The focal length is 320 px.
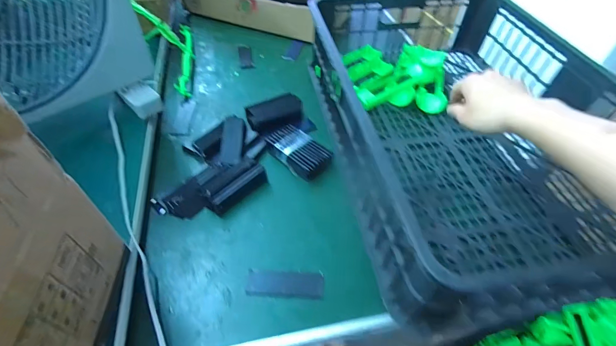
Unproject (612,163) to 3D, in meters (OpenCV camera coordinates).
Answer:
(0.248, -0.007, 0.260)

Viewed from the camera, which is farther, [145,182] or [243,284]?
[145,182]

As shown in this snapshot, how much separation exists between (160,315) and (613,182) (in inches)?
17.78

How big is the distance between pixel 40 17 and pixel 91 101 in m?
0.14

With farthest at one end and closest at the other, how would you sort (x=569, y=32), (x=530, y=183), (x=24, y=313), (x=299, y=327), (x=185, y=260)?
1. (x=569, y=32)
2. (x=530, y=183)
3. (x=185, y=260)
4. (x=299, y=327)
5. (x=24, y=313)

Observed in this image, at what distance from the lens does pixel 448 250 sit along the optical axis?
41.8 centimetres

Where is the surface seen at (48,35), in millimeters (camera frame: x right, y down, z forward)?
(-344, -181, 423)

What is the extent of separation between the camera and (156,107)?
565 mm

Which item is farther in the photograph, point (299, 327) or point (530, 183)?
point (530, 183)

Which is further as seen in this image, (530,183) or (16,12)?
(530,183)

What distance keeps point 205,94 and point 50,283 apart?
1.568ft

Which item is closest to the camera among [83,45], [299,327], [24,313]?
[24,313]

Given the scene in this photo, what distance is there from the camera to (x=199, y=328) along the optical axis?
1.176 ft

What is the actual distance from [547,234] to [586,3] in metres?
0.91

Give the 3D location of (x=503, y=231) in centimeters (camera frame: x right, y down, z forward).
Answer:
(27.0, 8.1, 44.1)

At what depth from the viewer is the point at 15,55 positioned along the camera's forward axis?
407 mm

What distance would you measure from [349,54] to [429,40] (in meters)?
0.19

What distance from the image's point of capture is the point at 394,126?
58.3 cm

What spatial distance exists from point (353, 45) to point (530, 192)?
0.46 meters

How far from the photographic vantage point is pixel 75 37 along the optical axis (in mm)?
448

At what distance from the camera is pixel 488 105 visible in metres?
0.39

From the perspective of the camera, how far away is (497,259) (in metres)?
0.41

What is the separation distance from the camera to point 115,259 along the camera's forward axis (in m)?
0.33
